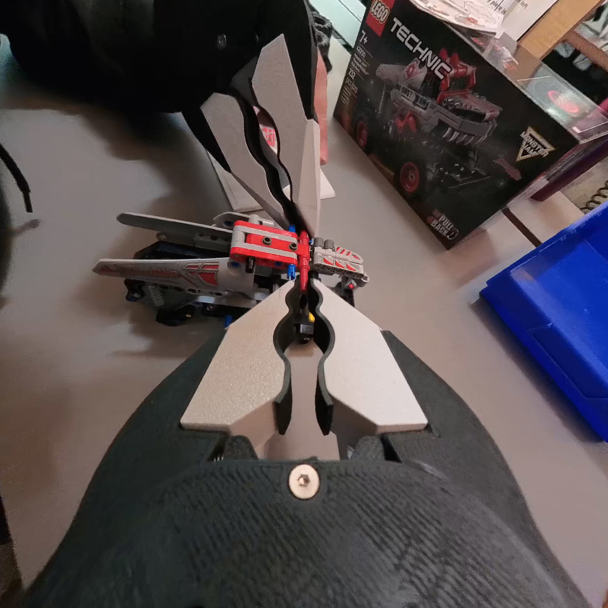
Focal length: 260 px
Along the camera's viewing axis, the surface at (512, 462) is 22.6 centimetres out.
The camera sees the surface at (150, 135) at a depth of 28.2 centimetres.
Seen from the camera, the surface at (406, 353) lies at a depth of 8.5 centimetres.
